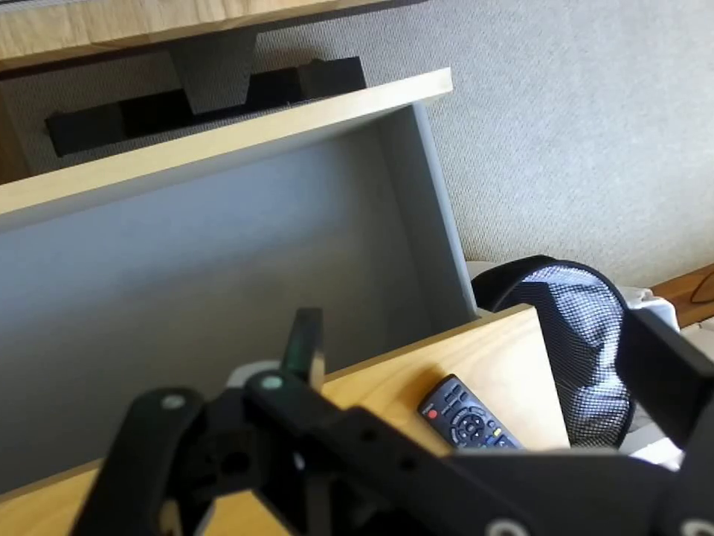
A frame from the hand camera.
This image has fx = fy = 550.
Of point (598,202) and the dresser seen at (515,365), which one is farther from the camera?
Point (598,202)
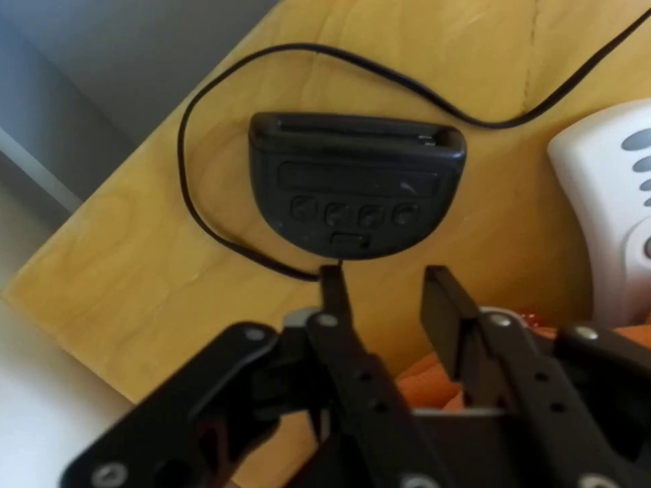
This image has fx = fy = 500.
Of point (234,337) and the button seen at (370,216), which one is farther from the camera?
The button seen at (370,216)
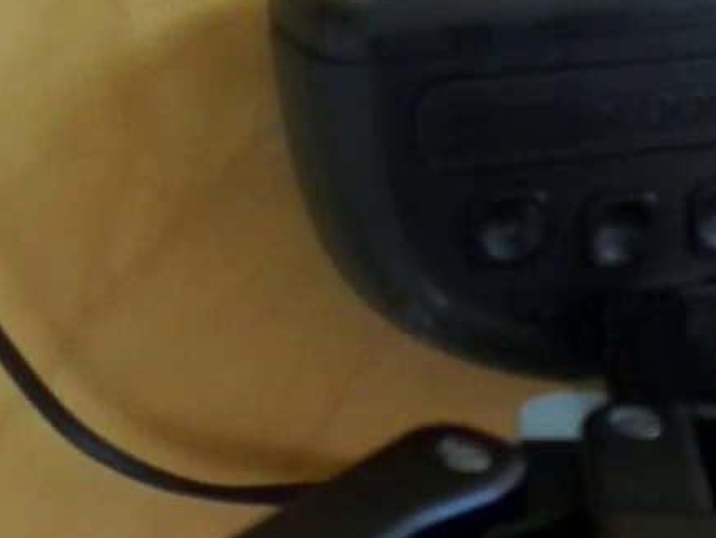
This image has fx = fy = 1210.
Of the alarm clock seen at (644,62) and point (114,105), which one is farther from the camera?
Point (114,105)
